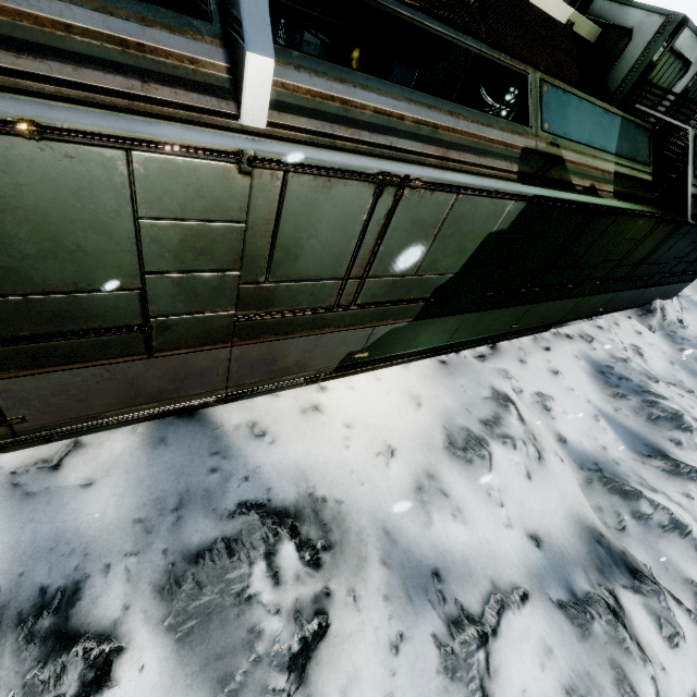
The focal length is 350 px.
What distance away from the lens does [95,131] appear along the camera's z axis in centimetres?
180

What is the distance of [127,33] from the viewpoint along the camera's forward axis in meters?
1.98

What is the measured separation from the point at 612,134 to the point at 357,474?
6142mm

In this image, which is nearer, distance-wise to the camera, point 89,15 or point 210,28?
point 89,15

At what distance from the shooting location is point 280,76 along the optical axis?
2467mm

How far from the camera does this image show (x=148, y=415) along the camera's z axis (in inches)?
146

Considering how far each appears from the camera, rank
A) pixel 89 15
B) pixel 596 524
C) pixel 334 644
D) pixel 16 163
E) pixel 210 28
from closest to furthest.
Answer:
pixel 16 163 < pixel 89 15 < pixel 210 28 < pixel 334 644 < pixel 596 524

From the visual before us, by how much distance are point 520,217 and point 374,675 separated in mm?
4762

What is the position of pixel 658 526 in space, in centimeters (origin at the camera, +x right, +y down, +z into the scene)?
(464, 267, 522)

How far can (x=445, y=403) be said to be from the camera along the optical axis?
5.43m

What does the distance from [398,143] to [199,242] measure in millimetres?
1906

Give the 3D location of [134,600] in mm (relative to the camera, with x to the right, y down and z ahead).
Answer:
(-1667, 1964, 2715)

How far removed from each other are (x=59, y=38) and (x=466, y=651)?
5177mm

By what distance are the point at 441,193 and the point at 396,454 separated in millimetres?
3100

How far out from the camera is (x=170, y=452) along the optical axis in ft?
12.0

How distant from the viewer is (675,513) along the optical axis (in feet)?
17.5

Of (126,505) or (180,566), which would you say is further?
(126,505)

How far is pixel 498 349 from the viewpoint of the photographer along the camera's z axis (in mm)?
6852

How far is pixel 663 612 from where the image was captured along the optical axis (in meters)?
4.21

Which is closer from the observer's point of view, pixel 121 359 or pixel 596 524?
pixel 121 359

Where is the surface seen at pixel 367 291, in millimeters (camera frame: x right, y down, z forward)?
(209, -626, 3818)

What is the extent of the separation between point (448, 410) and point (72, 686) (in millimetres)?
4706

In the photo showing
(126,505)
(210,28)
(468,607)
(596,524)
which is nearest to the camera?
(210,28)
